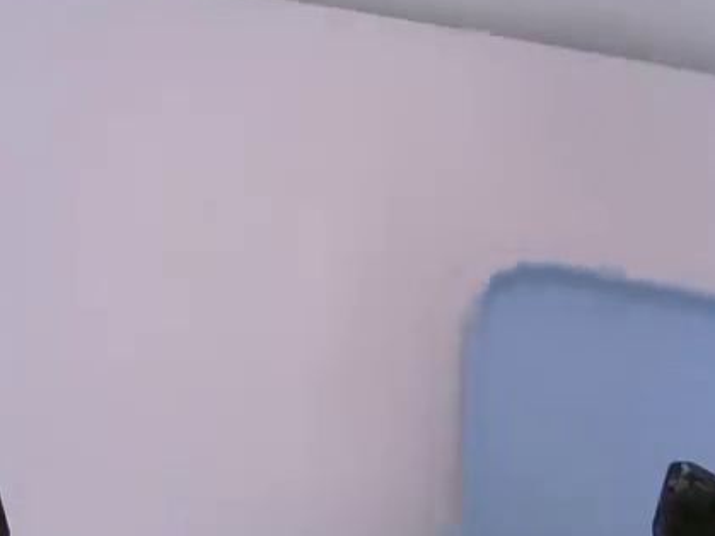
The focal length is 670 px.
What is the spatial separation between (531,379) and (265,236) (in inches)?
5.23

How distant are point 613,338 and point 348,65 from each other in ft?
0.672

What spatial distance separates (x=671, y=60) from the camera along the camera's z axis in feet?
1.408

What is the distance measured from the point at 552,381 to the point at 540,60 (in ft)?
0.690

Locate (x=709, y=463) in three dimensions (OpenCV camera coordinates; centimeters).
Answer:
(14.0, 7.8, 27.2)

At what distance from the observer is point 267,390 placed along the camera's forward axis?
0.880ft

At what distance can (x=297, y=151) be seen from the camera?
0.340 m

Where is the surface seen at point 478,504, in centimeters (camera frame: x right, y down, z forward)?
(4.5, 8.8, 25.2)

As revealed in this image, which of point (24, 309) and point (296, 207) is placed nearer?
point (24, 309)

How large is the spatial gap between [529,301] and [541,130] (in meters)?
0.115

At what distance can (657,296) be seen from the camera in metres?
0.310

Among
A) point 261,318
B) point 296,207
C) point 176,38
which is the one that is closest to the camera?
point 261,318

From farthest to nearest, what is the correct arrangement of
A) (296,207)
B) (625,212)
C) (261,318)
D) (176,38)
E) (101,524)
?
(176,38)
(625,212)
(296,207)
(261,318)
(101,524)

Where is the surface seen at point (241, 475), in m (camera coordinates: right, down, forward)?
(-0.043, 0.077, 0.249)

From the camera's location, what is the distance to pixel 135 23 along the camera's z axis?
14.97 inches

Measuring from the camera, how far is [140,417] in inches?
10.07

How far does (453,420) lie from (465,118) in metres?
0.173

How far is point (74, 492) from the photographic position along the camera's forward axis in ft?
0.781

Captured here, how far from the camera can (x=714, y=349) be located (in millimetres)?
300

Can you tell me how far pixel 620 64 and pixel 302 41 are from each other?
0.192 m

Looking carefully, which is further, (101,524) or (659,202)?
(659,202)

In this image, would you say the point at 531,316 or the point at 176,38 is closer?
the point at 531,316

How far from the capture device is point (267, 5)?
40.3 cm
